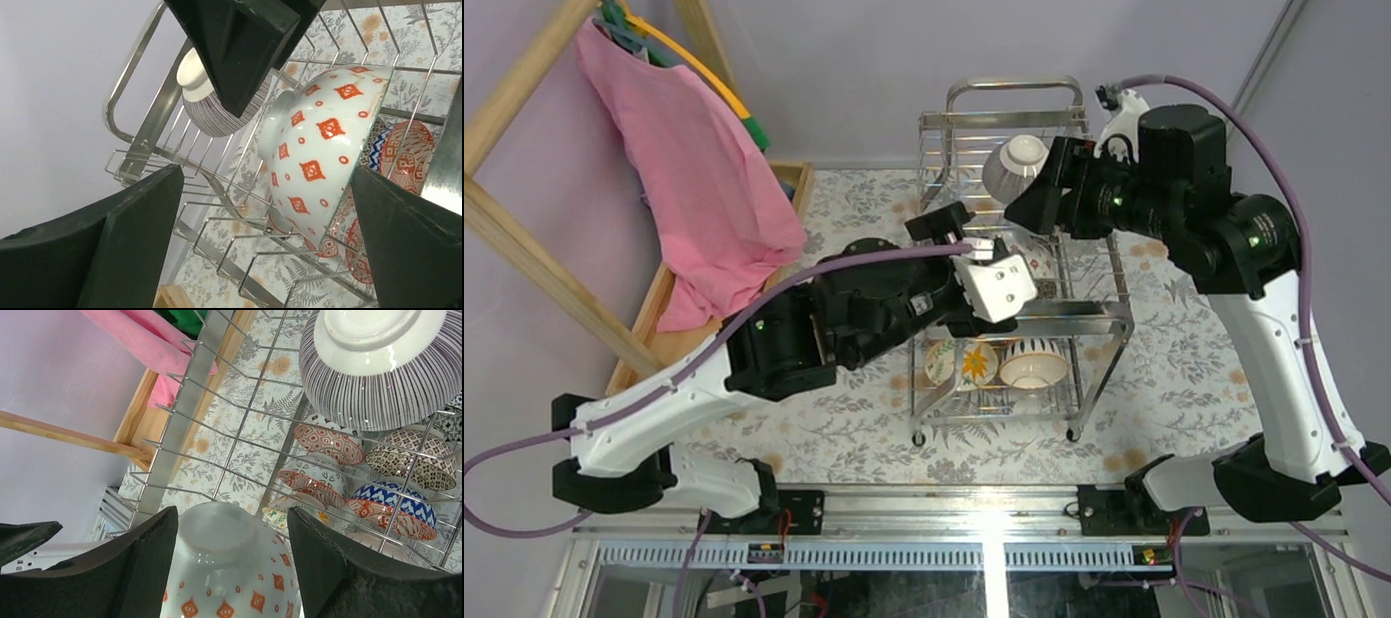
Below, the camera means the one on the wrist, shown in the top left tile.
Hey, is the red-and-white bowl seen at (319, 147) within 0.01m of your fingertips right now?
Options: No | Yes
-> No
